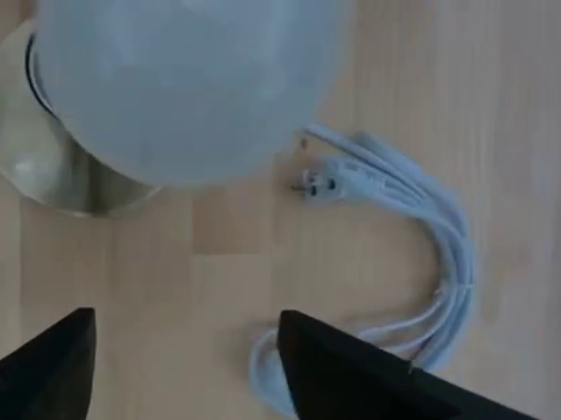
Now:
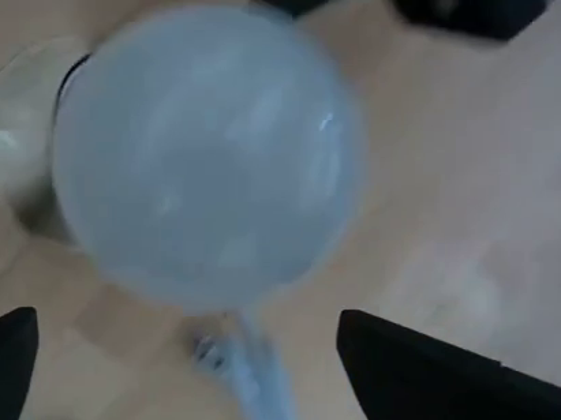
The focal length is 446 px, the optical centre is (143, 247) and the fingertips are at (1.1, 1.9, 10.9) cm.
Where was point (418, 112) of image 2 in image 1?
out of view
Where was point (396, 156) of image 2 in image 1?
out of view
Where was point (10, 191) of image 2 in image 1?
[65, 198]
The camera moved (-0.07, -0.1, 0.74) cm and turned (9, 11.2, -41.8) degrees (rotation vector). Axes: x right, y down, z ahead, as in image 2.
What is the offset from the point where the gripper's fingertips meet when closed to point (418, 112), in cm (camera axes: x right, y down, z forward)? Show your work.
In image 1: out of view, so can't triangulate
Depth ≈ 26.8 cm
Right of the camera ≈ 16.8 cm
Down from the camera ≈ -8.3 cm
Offset = (right, down, depth) − fingertips = (16.8, -8.3, 26.8) − (1.1, 1.9, 10.9) = (15.7, -10.2, 15.9) cm
Would the fingertips close on that exact spot? no
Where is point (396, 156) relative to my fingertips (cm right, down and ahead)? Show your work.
In image 1: out of view, so can't triangulate
Depth ≈ 26.6 cm
Right of the camera ≈ 15.3 cm
Down from the camera ≈ -5.5 cm
Offset = (right, down, depth) − fingertips = (15.3, -5.5, 26.6) − (1.1, 1.9, 10.9) = (14.2, -7.4, 15.7) cm
Would the fingertips close on that exact spot? no
